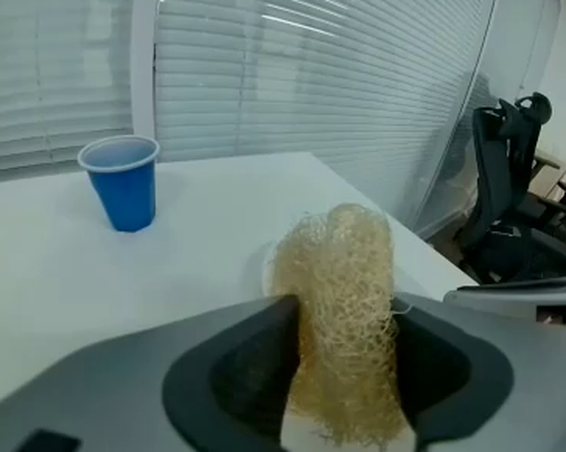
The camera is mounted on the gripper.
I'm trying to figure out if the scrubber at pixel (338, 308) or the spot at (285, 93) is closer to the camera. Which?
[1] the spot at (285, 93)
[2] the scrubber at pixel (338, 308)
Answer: 2
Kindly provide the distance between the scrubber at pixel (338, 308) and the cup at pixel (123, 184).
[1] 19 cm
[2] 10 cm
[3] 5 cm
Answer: 1
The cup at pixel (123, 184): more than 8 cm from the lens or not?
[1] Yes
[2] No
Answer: 1
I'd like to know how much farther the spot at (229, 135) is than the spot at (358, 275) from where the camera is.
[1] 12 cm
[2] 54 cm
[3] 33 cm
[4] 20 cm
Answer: 3
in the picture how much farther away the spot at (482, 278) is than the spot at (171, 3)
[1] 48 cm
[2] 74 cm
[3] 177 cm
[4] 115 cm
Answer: 1
